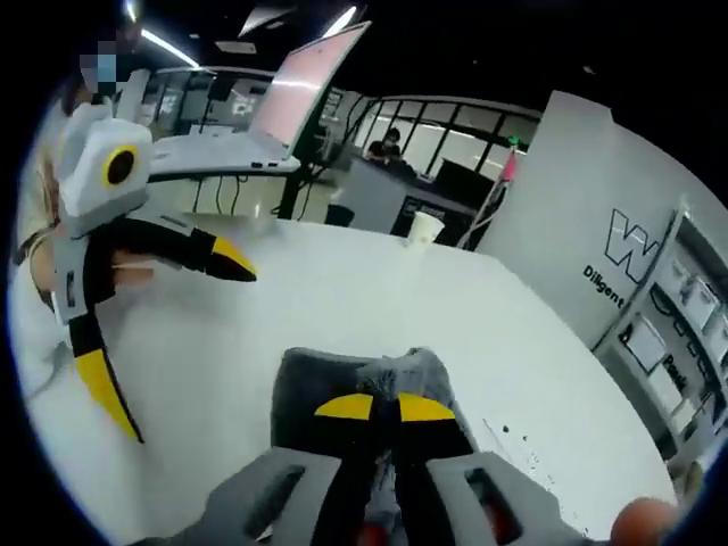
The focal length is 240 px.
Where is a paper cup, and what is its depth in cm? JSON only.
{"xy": [425, 228], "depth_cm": 53.9}
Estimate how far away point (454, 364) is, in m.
0.296
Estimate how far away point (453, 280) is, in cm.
52.5
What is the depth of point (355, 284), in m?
0.364
